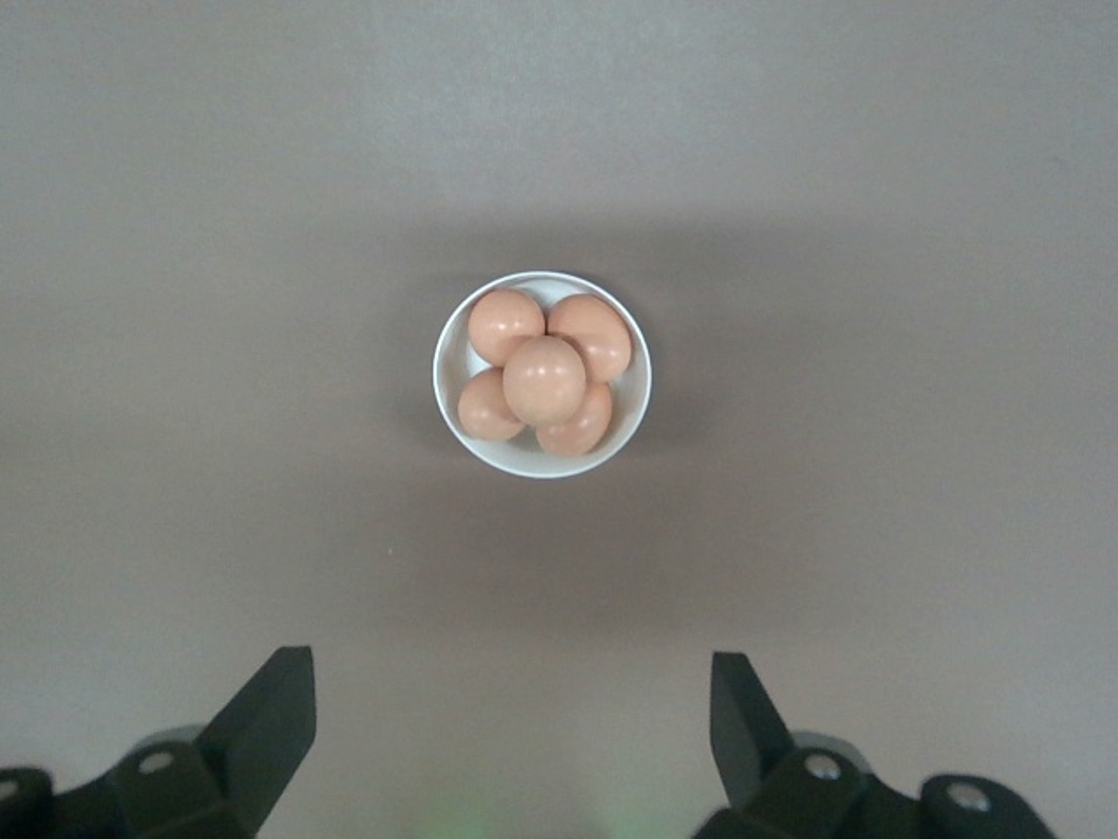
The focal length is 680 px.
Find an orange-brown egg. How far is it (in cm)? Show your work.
Pixel: (486, 418)
Opposite edges: (472, 377), (499, 440)
Apparent size = sqrt((499 - 472)^2 + (440 - 377)^2) = 69 px
True size ≈ 3.8 cm
Distance from the camera = focal length * true size / apparent size = 680 * 3.8 / 69 = 37.4 cm
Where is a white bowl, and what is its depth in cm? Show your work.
Pixel: (521, 458)
Opposite edges: (434, 374), (650, 374)
Apparent size = 650 - 434 = 216 px
True size ≈ 12.2 cm
Distance from the camera = focal length * true size / apparent size = 680 * 12.2 / 216 = 38.4 cm
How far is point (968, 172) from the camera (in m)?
0.363
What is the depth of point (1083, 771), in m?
0.510
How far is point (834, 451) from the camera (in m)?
0.427
